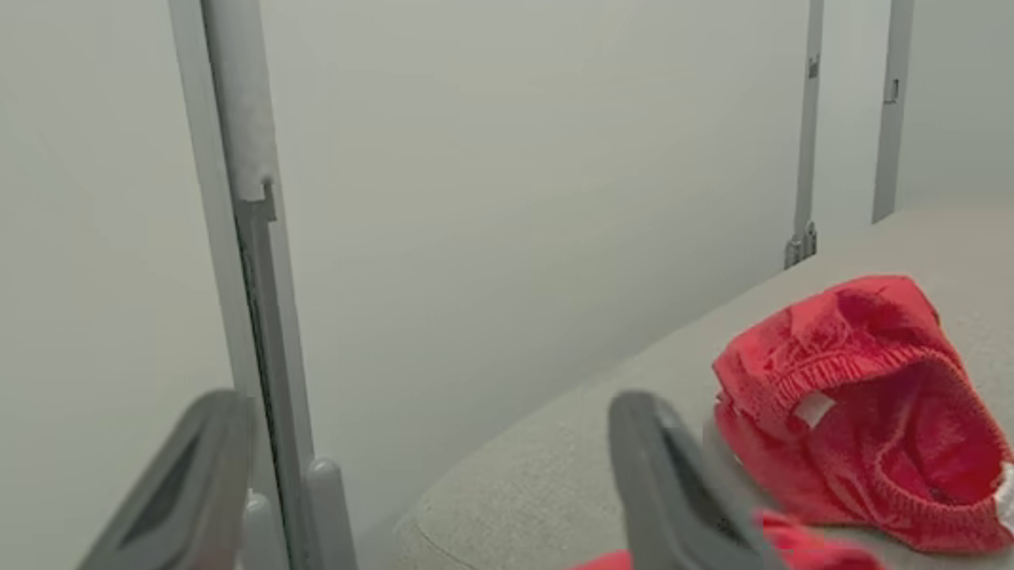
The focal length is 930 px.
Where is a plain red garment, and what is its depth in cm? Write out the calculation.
Pixel: (851, 417)
Edge pixels: (791, 306), (928, 550)
Size in the image = sqrt((928 - 791)^2 + (550 - 306)^2) = 280 px
Physical size: about 12.9 cm
Depth = focal length * physical size / size in the image = 930 * 12.9 / 280 = 42.8 cm
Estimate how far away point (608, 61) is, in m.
1.05
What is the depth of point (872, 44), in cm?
136.1
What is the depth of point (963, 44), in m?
1.25
